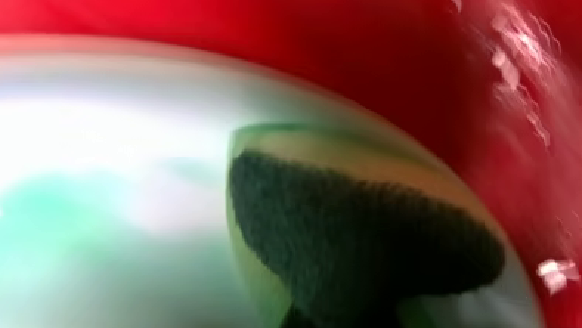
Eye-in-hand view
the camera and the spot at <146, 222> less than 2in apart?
No.
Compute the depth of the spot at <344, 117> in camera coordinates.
3.7in.
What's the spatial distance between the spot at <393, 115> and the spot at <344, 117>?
0.5in.
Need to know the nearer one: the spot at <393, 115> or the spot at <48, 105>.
The spot at <48, 105>.
